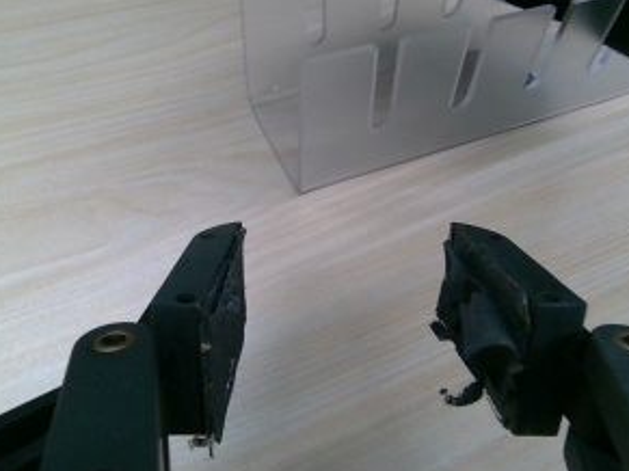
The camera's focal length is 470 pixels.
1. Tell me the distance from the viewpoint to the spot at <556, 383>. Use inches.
3.0 in
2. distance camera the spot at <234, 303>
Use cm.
9.2 cm
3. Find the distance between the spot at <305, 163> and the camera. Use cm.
19.2 cm
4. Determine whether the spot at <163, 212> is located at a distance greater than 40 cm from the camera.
no
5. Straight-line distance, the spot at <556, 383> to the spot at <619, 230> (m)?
0.166 m
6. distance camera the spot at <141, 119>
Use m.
0.231 m
